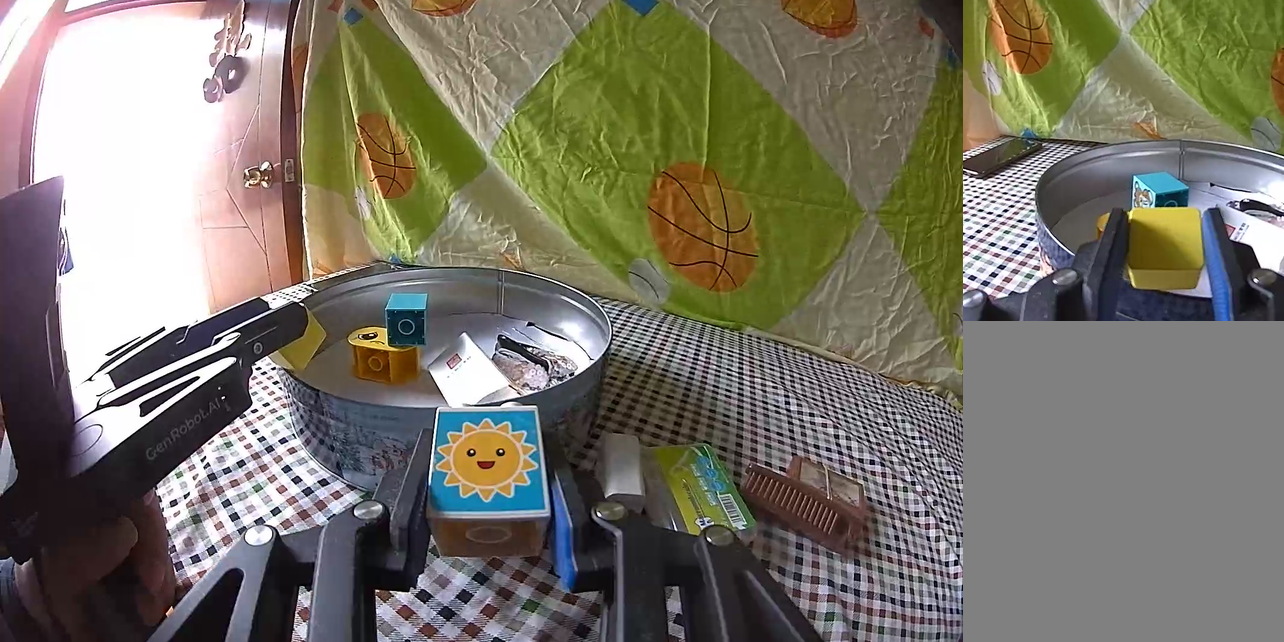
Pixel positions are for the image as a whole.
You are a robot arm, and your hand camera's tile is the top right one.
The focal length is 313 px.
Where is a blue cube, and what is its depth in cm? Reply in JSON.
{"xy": [1161, 191], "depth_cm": 23.0}
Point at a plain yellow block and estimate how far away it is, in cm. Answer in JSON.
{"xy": [1166, 245], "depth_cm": 11.8}
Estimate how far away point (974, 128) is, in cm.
56.9
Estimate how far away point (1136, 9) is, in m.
0.48
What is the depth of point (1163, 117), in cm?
54.0
